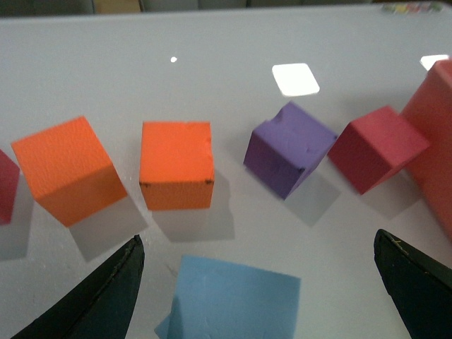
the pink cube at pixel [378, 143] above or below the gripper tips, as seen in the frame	above
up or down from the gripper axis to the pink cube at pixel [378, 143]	down
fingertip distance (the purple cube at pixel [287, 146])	0.161 m
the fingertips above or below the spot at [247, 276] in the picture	above
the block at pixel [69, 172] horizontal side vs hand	left
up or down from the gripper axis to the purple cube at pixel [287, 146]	down
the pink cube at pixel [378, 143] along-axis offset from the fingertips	0.165 m
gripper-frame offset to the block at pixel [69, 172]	0.126 m to the left, then 0.036 m down, then 0.106 m forward
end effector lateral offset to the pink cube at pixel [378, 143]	0.135 m to the right
